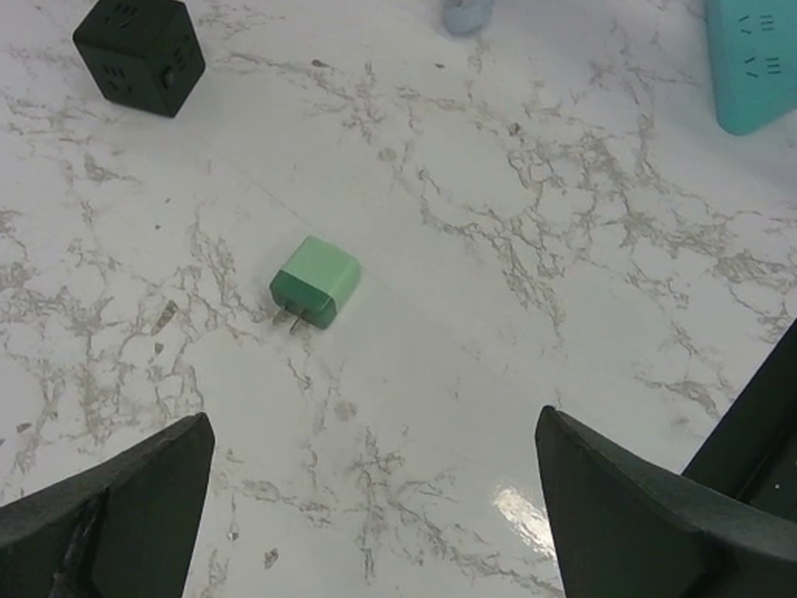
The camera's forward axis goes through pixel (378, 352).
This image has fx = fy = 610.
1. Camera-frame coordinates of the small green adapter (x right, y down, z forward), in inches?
[-1.5, -1.7, 14.5]
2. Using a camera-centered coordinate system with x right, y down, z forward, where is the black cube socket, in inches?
[-6.4, -8.2, 16.0]
